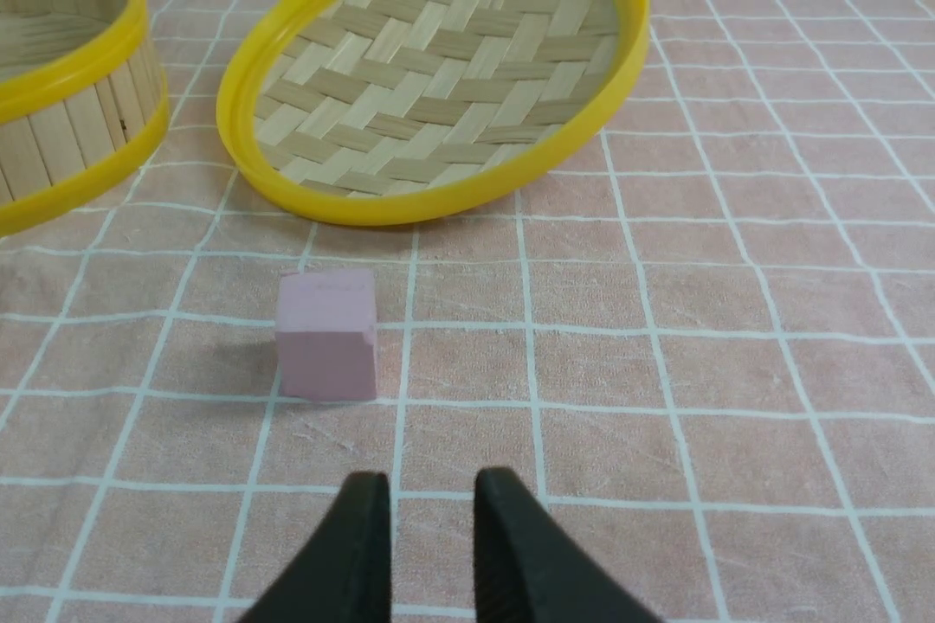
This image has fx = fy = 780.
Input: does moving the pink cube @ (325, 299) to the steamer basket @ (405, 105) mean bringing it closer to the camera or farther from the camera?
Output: Farther.
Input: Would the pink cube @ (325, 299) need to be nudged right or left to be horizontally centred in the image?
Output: Right.
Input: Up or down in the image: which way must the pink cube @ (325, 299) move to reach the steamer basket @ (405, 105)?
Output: Up.
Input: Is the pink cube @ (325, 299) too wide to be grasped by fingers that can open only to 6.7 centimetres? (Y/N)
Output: N.
